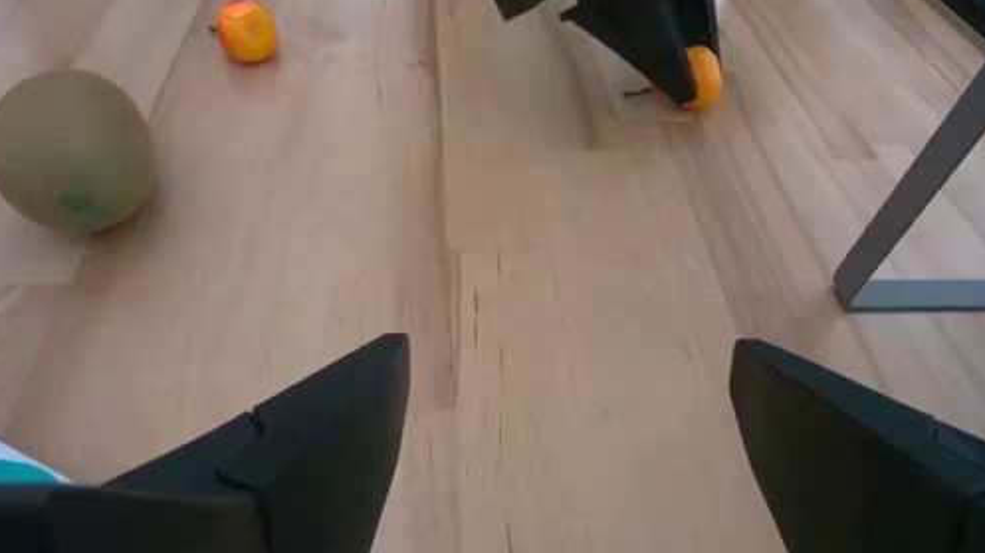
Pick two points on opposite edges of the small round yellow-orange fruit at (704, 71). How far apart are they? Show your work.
Actual span ~ 3.1 cm
Opposite edges: (701, 110), (706, 49)
Span in pixels = sqrt((706 - 701)**2 + (110 - 49)**2) = 61 px
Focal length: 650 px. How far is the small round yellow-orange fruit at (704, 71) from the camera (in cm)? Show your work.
Distance from the camera = focal length * actual span / span in pixels = 650 * 3.1 / 61 = 33.0 cm
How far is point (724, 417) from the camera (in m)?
0.227
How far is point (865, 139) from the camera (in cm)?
35.1
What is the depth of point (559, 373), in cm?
23.2
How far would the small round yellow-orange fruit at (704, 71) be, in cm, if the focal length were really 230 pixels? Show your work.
Distance from the camera = focal length * actual span / span in pixels = 230 * 3.1 / 61 = 11.7 cm
